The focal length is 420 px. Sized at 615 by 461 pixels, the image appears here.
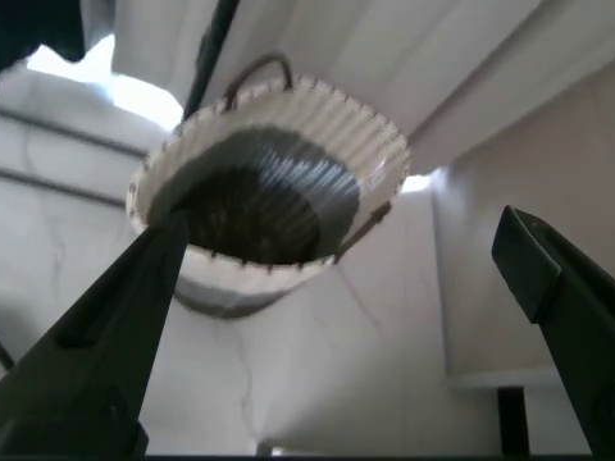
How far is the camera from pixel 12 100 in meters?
0.897

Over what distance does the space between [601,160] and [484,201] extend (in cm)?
33.1

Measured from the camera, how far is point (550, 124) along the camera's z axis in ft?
3.685

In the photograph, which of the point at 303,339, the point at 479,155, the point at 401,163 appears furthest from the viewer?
the point at 479,155

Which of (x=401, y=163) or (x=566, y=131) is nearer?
(x=401, y=163)

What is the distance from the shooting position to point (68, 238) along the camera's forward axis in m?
0.867

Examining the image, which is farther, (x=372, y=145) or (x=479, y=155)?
(x=479, y=155)

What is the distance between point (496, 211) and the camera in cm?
120.9

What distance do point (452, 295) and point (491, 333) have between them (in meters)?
0.173

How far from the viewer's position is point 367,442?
1.022 meters

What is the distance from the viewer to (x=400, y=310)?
1.209m

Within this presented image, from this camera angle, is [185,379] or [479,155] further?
[479,155]

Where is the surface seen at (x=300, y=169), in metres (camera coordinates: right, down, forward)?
(-0.016, -0.138, 0.939)

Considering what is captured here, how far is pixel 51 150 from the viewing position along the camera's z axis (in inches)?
35.56

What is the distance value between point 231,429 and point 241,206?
20.65 inches

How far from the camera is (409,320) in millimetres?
1211

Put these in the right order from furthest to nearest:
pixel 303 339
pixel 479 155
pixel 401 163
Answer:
pixel 479 155 > pixel 303 339 > pixel 401 163

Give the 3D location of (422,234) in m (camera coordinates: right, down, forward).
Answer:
(0.378, 0.015, 1.360)

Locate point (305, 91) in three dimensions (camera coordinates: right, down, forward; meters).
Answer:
(-0.004, -0.249, 0.740)

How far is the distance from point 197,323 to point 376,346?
1.609 ft

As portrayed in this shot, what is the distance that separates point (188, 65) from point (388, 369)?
3.076ft

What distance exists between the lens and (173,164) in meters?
0.631

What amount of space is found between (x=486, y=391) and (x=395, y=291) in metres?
0.426
